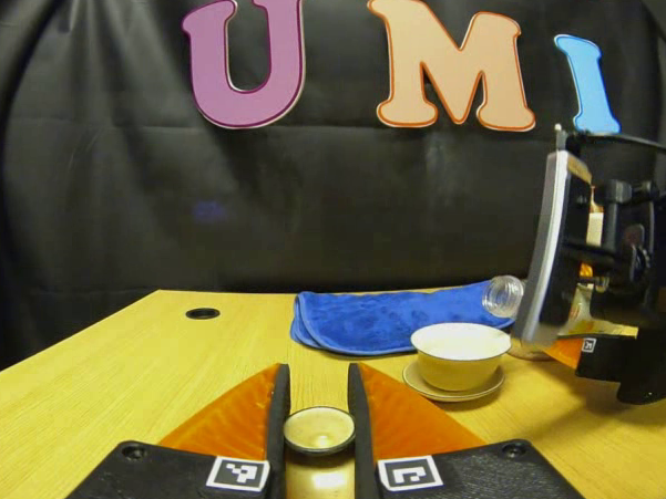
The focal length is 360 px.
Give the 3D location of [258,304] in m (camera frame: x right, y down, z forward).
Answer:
(-0.123, 0.107, 0.577)

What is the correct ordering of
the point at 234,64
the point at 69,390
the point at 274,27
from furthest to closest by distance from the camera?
1. the point at 234,64
2. the point at 274,27
3. the point at 69,390

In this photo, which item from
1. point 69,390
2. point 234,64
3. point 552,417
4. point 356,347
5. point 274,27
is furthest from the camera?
point 234,64

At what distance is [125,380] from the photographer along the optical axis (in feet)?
0.916

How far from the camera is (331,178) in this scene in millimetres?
606

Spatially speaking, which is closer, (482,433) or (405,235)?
(482,433)

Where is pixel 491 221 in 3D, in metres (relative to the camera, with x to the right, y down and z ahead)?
(0.309, -0.055, 0.639)

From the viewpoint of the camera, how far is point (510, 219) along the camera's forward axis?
2.099ft

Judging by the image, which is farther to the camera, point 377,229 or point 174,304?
point 377,229

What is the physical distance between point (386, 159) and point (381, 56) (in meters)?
0.225

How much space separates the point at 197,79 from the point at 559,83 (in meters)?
0.763

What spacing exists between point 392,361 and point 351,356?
0.154 feet

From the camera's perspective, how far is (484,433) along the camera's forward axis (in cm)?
21.3

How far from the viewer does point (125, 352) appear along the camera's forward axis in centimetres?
34.2

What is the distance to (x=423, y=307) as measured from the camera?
451 mm

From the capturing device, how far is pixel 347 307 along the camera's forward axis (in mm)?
468

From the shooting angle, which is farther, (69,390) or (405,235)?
(405,235)

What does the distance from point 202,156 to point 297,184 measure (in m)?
0.185

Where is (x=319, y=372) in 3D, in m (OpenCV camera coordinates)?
(-0.012, 0.141, 0.337)

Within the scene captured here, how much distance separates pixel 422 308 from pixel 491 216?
0.311m

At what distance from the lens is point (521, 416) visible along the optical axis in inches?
8.86

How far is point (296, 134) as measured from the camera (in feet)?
1.917

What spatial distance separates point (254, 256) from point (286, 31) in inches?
17.77
